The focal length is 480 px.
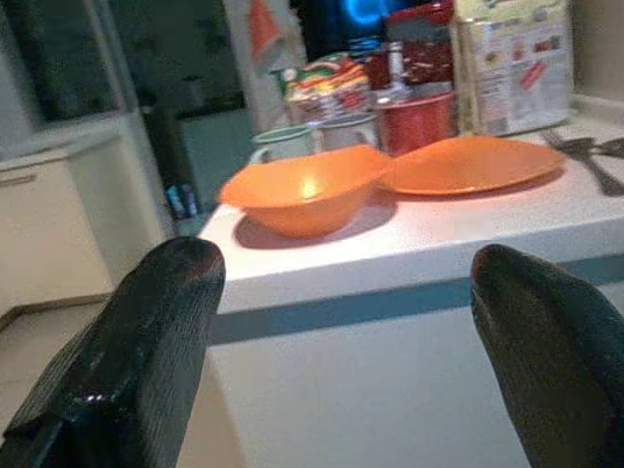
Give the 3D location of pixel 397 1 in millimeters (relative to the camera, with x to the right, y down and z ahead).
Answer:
(158, -429, 859)

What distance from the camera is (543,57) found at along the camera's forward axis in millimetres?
654

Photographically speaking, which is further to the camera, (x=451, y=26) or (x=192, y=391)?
(x=451, y=26)

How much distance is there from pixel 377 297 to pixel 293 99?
43.8cm

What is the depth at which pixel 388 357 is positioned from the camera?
46.7cm

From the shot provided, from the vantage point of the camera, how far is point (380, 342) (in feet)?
1.511

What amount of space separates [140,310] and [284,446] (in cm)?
49.8

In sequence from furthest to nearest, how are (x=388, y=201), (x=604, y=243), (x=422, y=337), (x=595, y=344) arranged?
(x=388, y=201) → (x=422, y=337) → (x=604, y=243) → (x=595, y=344)

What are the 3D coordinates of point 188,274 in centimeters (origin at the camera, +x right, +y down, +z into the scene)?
(-2.2, 0.7, 8.3)

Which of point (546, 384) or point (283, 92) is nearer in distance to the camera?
point (546, 384)

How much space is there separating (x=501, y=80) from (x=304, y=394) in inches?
19.77

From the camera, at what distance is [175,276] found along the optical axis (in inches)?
3.14

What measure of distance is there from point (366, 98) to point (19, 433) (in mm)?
762

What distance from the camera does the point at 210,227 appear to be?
56.3cm

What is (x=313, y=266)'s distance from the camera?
414mm

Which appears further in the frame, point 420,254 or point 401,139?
point 401,139

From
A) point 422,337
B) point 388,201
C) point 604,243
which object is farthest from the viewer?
point 388,201

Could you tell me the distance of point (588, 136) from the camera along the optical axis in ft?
1.994

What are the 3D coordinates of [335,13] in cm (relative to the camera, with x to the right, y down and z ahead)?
(4.4, -41.0, 86.5)

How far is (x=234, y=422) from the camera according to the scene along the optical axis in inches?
19.91

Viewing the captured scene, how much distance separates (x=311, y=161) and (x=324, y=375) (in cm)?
24.9

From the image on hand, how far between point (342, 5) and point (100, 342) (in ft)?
2.994

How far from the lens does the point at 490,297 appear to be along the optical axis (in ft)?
0.311
